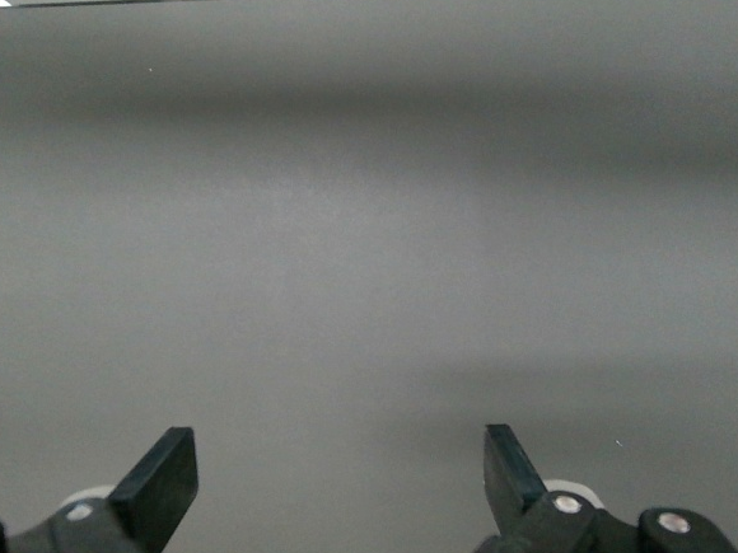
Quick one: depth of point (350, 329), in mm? 512 mm
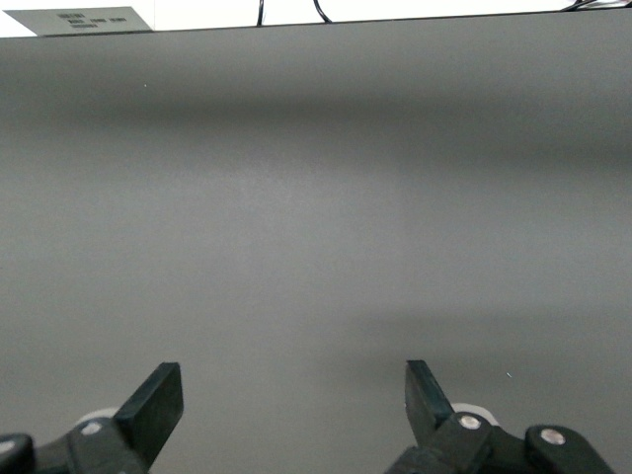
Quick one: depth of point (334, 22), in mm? 507 mm
